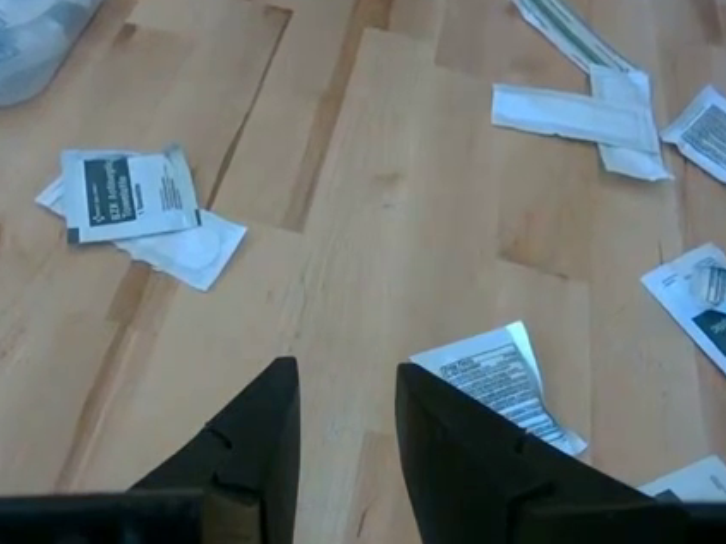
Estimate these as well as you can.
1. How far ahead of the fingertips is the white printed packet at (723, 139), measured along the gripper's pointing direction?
Approx. 214 millimetres.
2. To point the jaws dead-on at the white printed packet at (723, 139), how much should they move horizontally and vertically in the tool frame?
It's 218 millimetres to the right and 29 millimetres up in the gripper's frame.
